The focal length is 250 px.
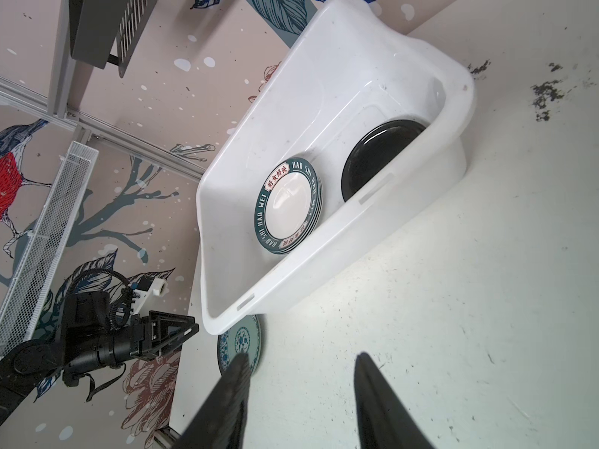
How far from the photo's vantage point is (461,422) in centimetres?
26.1

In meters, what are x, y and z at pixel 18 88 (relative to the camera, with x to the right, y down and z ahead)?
(-0.662, -0.299, 0.596)

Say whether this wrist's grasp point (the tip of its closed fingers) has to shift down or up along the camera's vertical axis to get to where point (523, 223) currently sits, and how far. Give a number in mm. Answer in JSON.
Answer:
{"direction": "up", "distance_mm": 50}

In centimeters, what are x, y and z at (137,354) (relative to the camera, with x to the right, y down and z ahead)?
(-27.8, 20.9, 43.8)

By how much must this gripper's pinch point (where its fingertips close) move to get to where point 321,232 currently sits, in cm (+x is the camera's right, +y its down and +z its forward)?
(2.4, -4.1, 16.8)

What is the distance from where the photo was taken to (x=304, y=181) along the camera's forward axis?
0.491m

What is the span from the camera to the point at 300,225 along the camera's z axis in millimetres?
465

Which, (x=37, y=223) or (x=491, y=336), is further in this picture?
(x=37, y=223)

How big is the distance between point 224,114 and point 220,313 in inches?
19.52

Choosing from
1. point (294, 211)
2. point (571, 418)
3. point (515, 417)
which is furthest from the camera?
point (294, 211)

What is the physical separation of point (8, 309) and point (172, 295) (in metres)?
0.335

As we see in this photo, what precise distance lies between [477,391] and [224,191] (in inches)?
20.09

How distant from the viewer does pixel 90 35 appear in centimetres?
31.5

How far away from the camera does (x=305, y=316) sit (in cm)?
43.8

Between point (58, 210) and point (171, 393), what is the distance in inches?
21.51

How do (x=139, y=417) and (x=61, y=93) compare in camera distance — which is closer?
(x=61, y=93)

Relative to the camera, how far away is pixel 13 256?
56.7 centimetres

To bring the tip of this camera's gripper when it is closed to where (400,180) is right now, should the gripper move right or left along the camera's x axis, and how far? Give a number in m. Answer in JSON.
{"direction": "right", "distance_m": 0.090}

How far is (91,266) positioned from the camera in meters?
0.665

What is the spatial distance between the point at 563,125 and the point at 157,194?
91.7 cm

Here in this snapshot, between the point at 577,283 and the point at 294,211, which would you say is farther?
the point at 294,211

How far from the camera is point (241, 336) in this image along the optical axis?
0.537 metres

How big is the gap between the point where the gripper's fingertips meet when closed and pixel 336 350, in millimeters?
318

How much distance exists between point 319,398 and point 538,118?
0.440 metres

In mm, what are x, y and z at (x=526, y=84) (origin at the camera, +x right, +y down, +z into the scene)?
(269, -156, 294)

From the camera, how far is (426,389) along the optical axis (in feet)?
0.950

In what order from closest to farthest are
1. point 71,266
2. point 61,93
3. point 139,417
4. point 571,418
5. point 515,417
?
1. point 571,418
2. point 515,417
3. point 61,93
4. point 71,266
5. point 139,417
